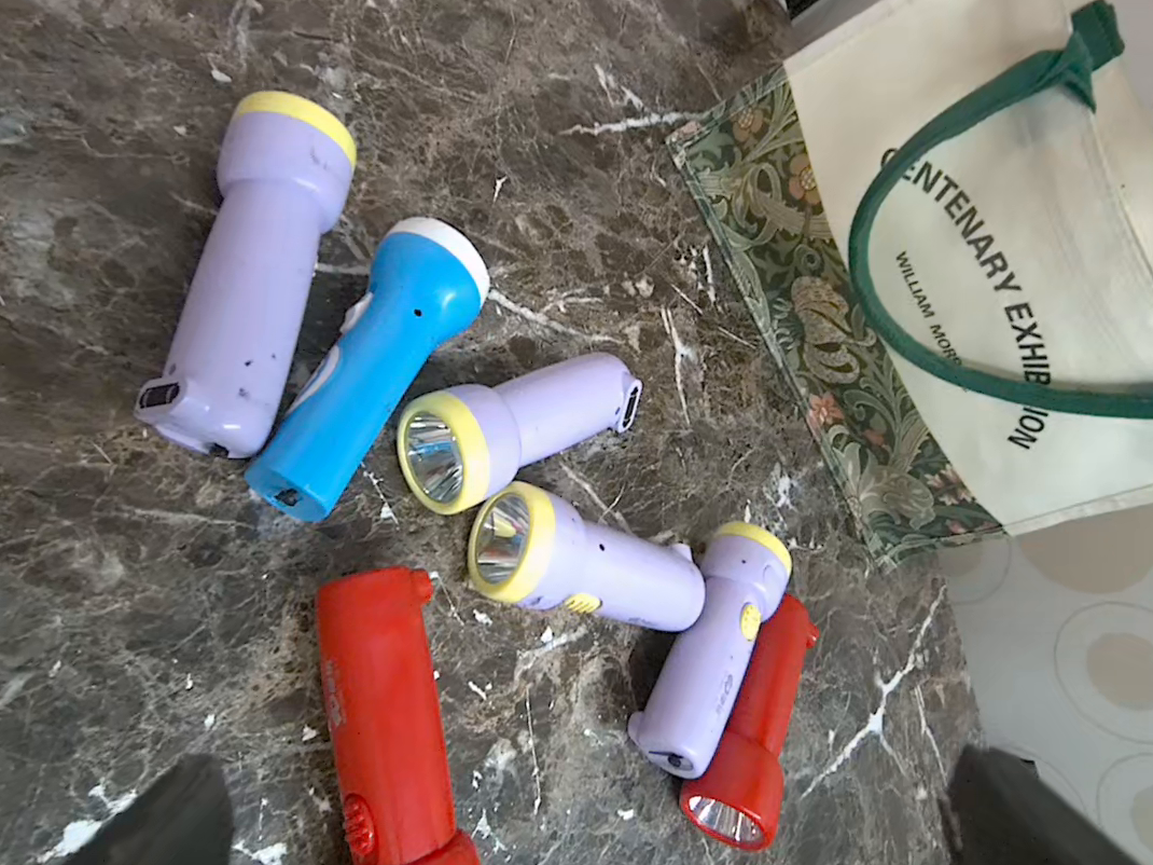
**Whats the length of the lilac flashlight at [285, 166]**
12.1 centimeters

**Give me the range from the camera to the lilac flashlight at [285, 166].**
25.5 centimeters

